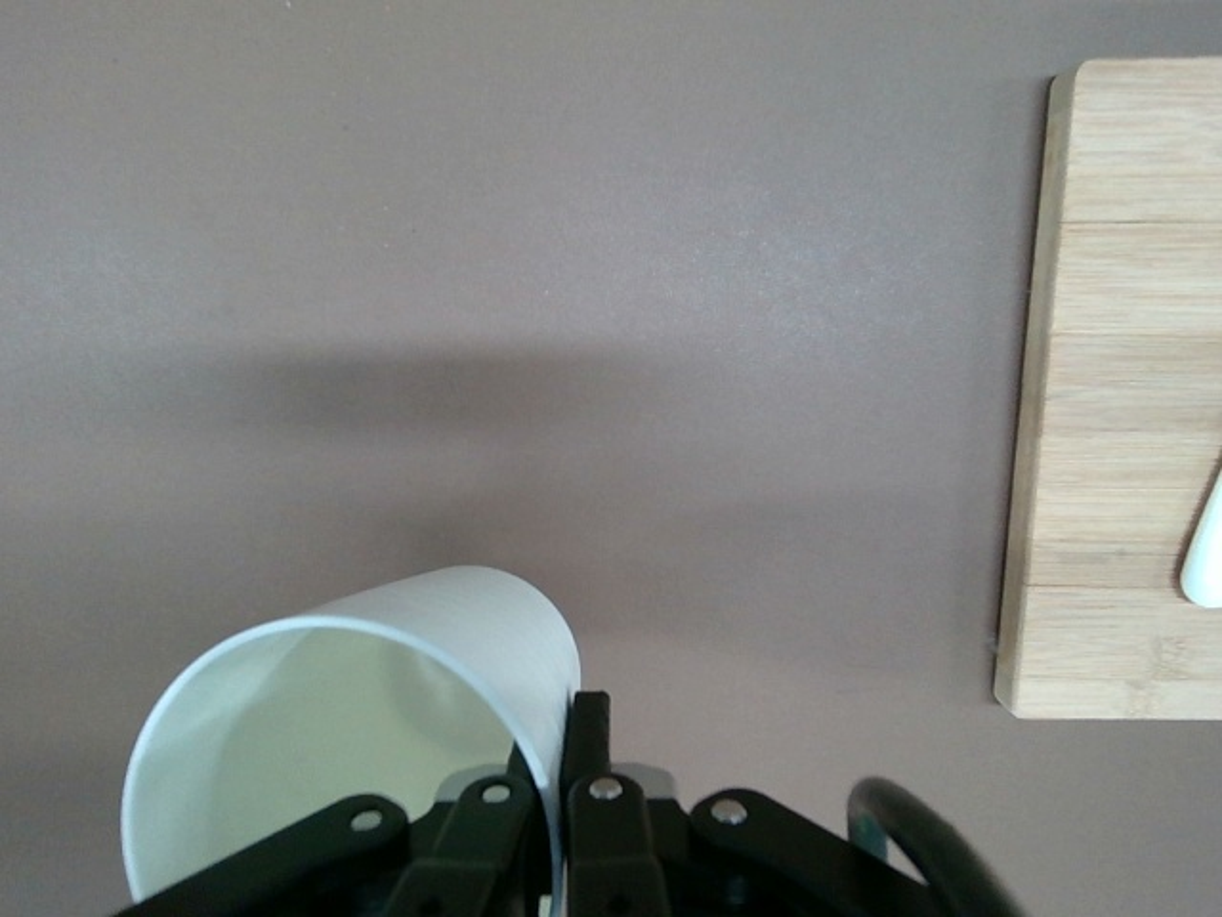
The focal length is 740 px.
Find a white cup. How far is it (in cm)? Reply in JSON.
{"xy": [409, 682], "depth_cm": 20.8}
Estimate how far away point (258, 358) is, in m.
0.28
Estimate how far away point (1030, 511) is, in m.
0.27
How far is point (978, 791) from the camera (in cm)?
30.4
